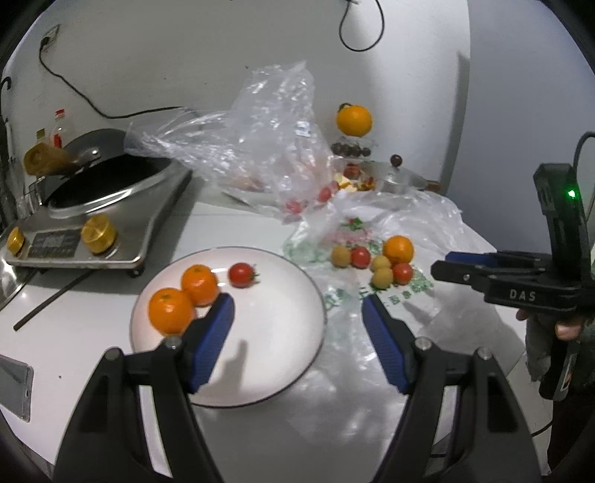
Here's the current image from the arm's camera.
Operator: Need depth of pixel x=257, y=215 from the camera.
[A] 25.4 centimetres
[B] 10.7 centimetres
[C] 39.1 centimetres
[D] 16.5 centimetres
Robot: C
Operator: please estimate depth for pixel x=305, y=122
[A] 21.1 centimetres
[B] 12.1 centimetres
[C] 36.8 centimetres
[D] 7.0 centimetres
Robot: C
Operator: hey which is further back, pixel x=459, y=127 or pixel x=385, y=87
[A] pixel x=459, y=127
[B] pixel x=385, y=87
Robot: A
